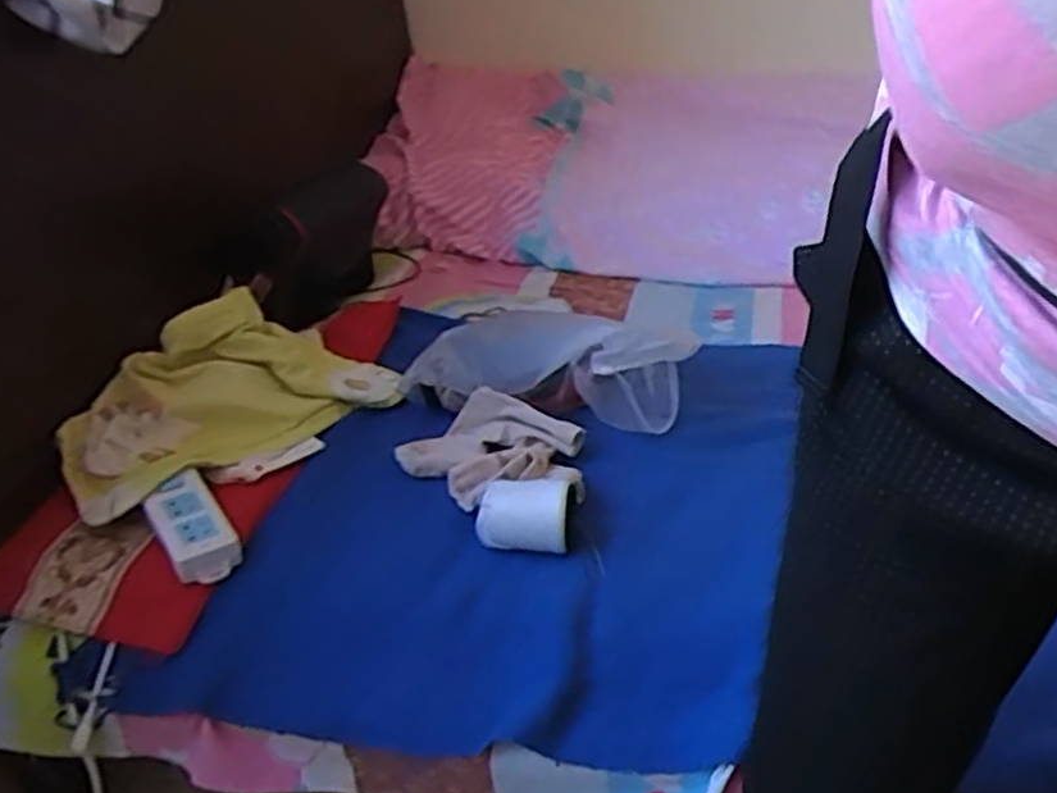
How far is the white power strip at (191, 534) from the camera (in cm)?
82.4
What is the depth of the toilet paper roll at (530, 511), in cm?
86.9
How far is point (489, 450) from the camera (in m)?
0.918
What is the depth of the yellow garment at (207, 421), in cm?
95.7
